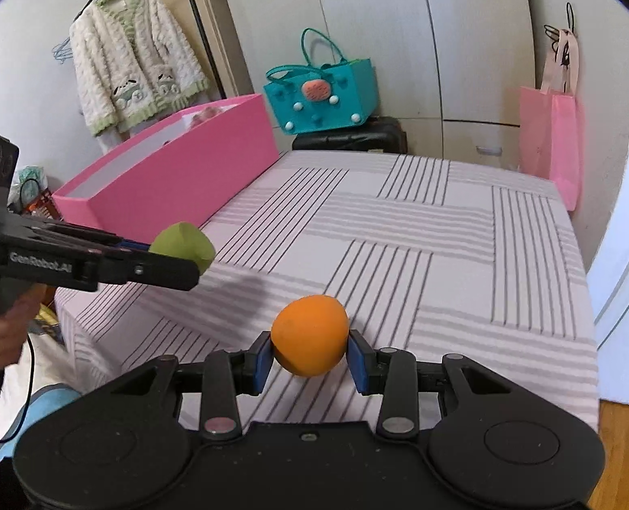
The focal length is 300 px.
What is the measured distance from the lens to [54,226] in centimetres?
15.1

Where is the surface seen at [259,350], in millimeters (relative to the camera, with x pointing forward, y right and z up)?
(112, -22, -37)

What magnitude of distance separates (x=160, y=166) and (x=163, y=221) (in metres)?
0.061

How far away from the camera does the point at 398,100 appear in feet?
3.072

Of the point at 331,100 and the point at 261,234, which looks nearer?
the point at 261,234

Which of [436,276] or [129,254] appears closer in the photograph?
[129,254]

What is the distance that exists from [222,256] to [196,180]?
106mm

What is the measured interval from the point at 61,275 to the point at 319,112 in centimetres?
91.5

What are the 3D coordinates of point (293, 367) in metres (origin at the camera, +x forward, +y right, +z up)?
(0.130, -0.010, -0.051)

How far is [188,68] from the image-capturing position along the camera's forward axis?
1.040 meters

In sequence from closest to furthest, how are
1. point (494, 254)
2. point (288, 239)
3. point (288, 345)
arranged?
point (288, 345)
point (494, 254)
point (288, 239)

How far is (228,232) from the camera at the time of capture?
324 millimetres

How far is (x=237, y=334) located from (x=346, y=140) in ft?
2.641

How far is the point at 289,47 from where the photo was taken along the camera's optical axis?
3.000ft

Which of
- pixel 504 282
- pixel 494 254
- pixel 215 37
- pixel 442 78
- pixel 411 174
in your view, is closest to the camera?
pixel 504 282

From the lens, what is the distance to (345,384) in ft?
0.556

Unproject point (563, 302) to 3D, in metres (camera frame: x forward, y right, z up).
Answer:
(0.171, 0.192, -0.033)

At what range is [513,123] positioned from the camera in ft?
2.690

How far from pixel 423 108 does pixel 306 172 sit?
0.768 m

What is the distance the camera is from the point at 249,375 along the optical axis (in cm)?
9.5

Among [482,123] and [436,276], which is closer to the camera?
[436,276]

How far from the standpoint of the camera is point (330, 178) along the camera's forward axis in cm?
37.6

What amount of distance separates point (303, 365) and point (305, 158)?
368 millimetres
